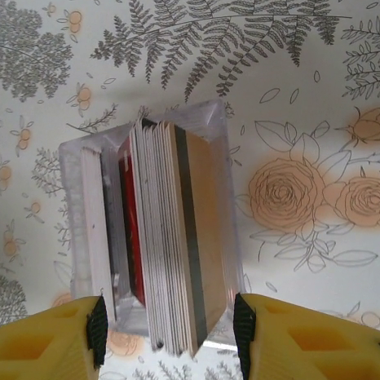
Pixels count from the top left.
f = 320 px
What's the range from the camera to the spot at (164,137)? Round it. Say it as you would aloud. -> Twelve centimetres
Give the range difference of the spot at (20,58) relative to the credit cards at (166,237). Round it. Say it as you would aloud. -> Thirteen centimetres
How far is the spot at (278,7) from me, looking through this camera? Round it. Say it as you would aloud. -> Nineteen centimetres
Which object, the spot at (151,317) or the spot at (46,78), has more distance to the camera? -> The spot at (46,78)
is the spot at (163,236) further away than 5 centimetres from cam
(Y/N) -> Y
